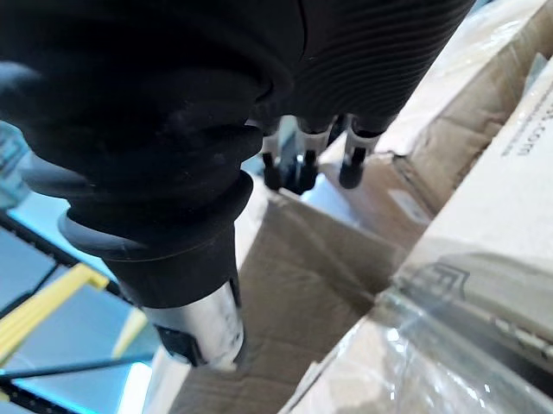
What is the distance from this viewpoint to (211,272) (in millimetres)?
78

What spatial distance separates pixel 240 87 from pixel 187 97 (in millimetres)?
12

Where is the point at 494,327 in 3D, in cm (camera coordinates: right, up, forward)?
(8.4, -4.1, 9.7)

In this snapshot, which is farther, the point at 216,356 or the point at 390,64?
the point at 216,356

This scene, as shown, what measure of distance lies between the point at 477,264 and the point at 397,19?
108 mm

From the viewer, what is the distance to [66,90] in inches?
1.56

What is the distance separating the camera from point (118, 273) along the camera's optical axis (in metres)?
0.069

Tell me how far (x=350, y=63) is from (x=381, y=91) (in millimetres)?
18

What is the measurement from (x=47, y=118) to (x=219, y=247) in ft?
0.156

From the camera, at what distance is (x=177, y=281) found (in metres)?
0.073

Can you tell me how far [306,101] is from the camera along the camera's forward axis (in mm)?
85

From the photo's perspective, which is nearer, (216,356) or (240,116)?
(240,116)

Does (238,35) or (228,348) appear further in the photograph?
(228,348)

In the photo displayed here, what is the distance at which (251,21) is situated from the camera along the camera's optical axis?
4.5 centimetres

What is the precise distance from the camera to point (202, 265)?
74mm

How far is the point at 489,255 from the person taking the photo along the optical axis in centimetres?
11.2

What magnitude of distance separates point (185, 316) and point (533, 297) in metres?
0.120

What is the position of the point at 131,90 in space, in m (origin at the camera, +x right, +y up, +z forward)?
(-0.022, 0.021, 0.042)

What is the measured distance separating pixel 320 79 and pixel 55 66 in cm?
6.0

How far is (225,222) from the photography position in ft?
0.219

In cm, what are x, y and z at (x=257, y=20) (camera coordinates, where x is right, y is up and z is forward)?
(-0.2, 3.5, 4.5)
